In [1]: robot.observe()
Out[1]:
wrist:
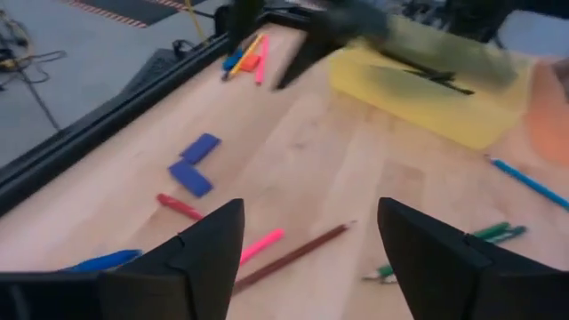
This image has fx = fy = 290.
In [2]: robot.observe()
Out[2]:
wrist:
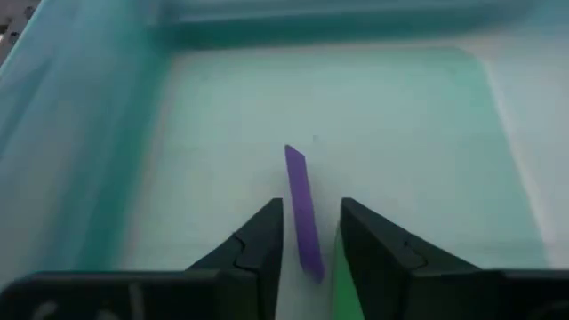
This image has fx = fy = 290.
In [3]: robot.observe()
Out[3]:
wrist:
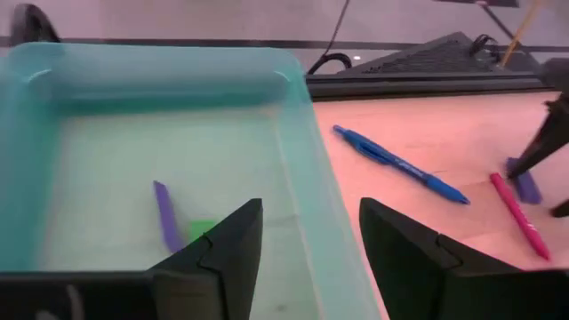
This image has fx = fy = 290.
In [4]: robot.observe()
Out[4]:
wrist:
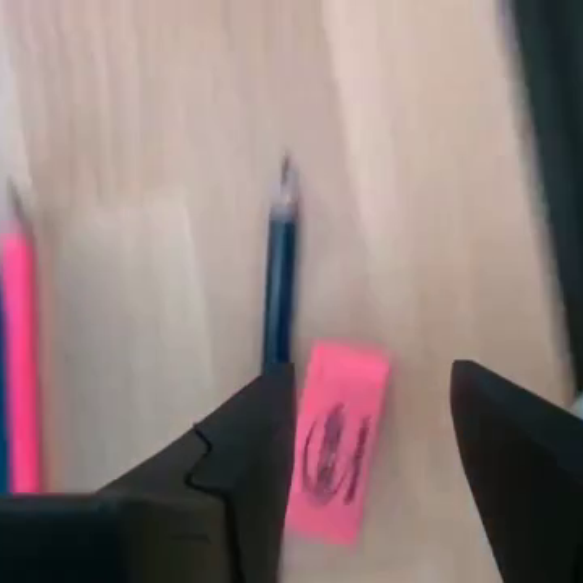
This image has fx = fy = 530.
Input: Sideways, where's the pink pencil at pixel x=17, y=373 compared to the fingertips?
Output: It's 10.2 centimeters to the left.
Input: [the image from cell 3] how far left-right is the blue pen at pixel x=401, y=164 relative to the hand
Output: It's 9.6 centimeters to the right.
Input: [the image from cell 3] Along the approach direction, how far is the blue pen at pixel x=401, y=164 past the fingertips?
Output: 15.5 centimeters along the approach axis.
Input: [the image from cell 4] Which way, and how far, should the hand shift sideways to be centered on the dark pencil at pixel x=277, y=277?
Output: Should be 2.4 centimeters to the left.
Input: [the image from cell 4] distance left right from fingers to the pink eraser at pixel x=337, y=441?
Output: It's 0.8 centimeters to the left.
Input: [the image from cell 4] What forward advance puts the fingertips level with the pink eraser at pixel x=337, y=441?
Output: Looks like 2.4 centimeters.
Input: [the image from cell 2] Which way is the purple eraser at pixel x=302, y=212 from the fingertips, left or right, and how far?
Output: 0.3 centimeters to the left, approximately.
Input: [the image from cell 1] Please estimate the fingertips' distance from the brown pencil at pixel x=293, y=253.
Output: I'd put it at 15.4 centimeters.
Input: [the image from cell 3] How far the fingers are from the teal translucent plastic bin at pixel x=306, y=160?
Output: I estimate 14.8 centimeters.
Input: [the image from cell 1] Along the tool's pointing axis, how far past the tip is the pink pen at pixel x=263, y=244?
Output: 11.7 centimeters ahead.
